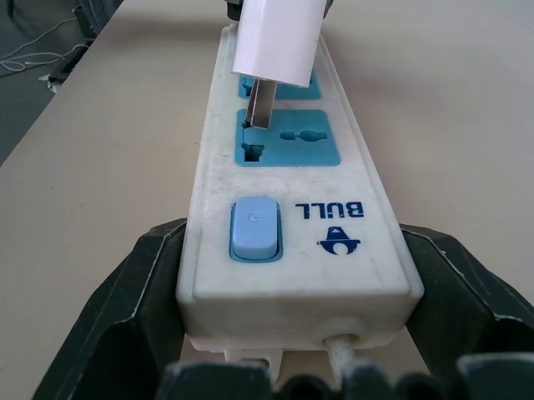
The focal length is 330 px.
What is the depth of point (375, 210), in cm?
8.9
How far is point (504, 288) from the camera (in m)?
0.061
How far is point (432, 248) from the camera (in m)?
0.072
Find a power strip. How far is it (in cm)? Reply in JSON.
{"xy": [297, 260], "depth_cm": 7.7}
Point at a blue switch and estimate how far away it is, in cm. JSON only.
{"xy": [254, 228], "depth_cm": 7.9}
